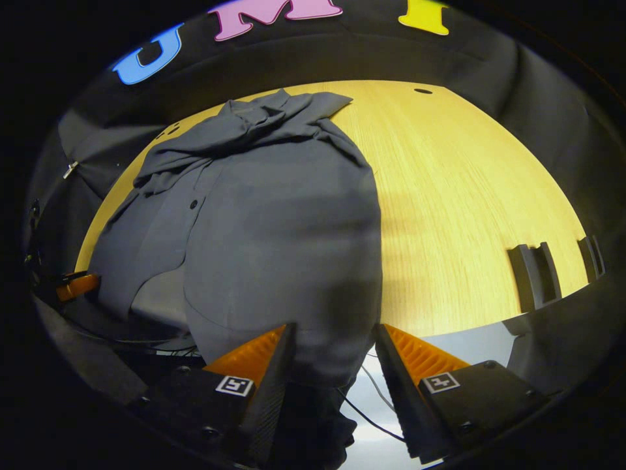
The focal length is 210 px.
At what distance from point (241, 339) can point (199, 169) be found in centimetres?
30.7

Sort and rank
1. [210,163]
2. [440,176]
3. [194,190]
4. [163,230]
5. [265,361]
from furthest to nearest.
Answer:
[210,163], [194,190], [163,230], [440,176], [265,361]

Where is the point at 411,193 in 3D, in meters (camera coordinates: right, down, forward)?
(0.107, -0.053, 0.208)

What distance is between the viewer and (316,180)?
23.7cm

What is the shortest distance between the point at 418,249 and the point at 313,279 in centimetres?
9.8

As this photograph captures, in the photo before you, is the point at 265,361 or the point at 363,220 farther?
the point at 363,220

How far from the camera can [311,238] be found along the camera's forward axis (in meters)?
0.191

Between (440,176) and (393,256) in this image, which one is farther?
(440,176)

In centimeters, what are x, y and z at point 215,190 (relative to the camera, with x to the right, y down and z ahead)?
(-13.8, -7.2, 26.7)

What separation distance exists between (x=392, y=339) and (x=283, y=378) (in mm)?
72

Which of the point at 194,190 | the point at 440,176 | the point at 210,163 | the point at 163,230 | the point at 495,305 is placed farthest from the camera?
the point at 210,163

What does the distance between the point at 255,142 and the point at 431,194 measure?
276 mm

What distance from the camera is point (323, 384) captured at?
118mm

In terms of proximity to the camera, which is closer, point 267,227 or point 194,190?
point 267,227

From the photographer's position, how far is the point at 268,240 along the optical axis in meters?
0.199

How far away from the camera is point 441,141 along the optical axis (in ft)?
0.847

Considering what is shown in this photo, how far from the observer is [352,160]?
0.242m

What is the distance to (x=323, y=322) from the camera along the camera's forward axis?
0.146 metres

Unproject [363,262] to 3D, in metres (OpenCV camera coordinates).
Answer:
(0.042, 0.025, 0.168)

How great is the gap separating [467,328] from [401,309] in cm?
6.5

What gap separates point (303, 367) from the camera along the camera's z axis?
12.7 centimetres

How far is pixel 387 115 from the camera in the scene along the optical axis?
1.069 feet

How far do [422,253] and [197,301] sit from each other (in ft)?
0.716
